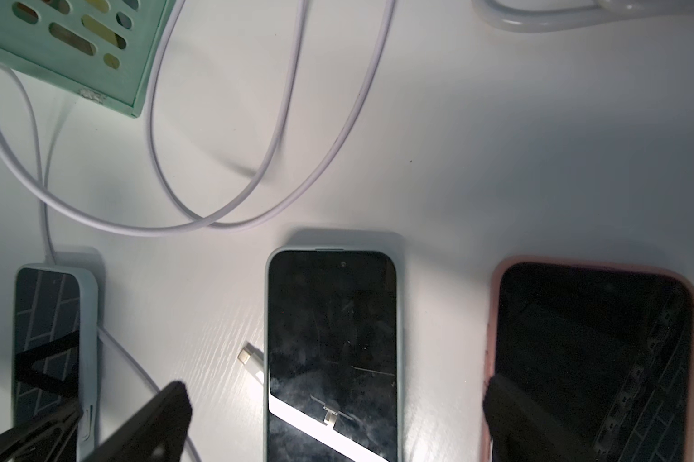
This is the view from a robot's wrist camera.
Approach-axis distance from fingertips to the phone at [332, 346], please. Answer in inches. Reply in plain English.
=> Ignoring sideways offset, the phone at [332, 346] is ahead of the fingertips along the approach axis by 2.2 in.
